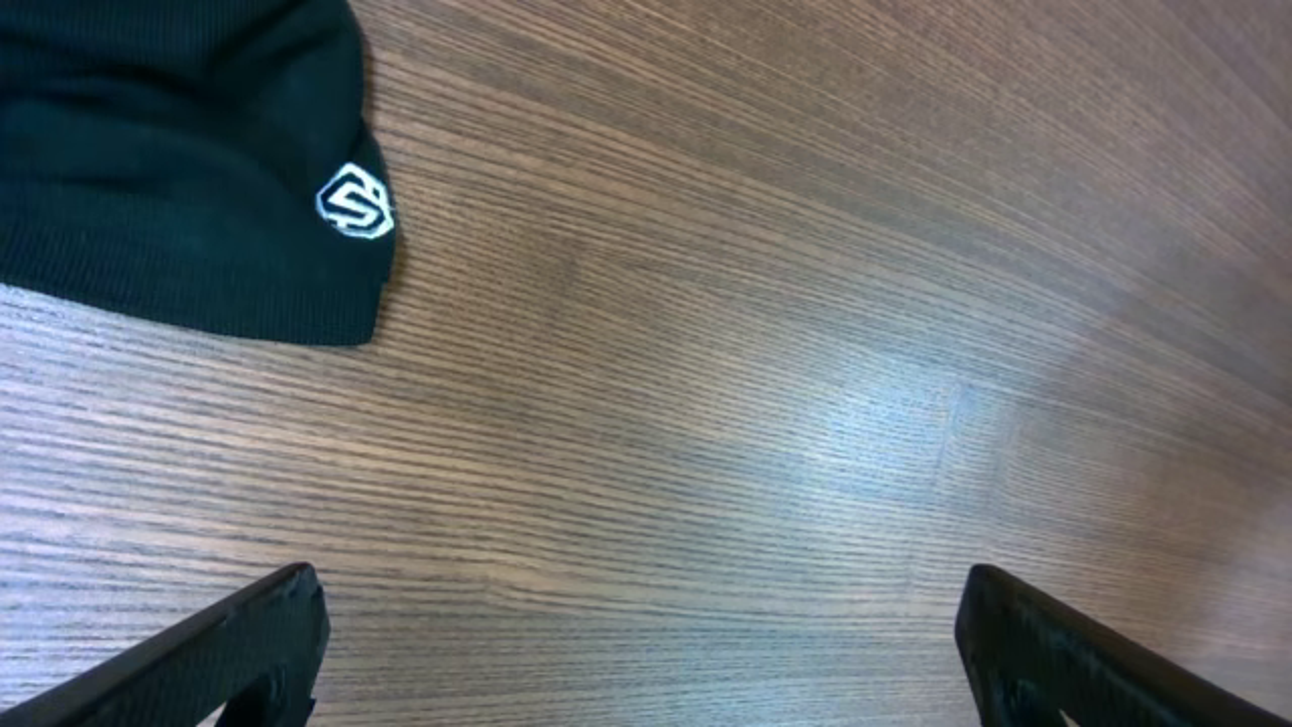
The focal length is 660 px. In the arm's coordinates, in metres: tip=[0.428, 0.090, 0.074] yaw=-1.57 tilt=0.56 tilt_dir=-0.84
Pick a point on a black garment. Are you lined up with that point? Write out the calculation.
Black garment: pixel (198, 219)
Going straight down, the gripper lands at: (501, 463)
Gap right in the image ~ -0.063 m
Gap up in the image ~ 0.059 m
Image right, in the arm's axes = (cos(yaw), sin(yaw)) = (cos(-1.57), sin(-1.57)) = (0.001, -1.000)
Image up, in the arm's axes = (-sin(yaw), cos(yaw)) = (1.000, 0.001)
Move = gap right * image right + gap up * image up = -0.063 * (0.001, -1.000) + 0.059 * (1.000, 0.001) = (0.059, 0.063) m
New position = tip + move = (0.428, 0.090) + (0.059, 0.063) = (0.487, 0.153) m
Distance to move = sqrt(0.059**2 + 0.063**2) = 0.086 m
Lined up (within 0.02 m)? 0.086 >= 0.02, so no
